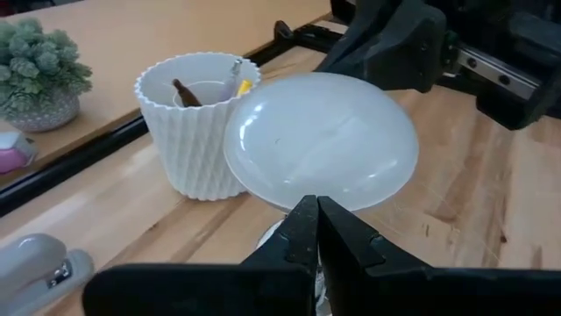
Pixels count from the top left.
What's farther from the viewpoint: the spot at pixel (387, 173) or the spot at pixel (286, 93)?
spot at pixel (286, 93)
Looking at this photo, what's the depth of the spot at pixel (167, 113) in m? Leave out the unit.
0.237
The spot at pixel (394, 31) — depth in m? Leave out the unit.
0.176
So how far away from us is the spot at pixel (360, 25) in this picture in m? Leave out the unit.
0.192
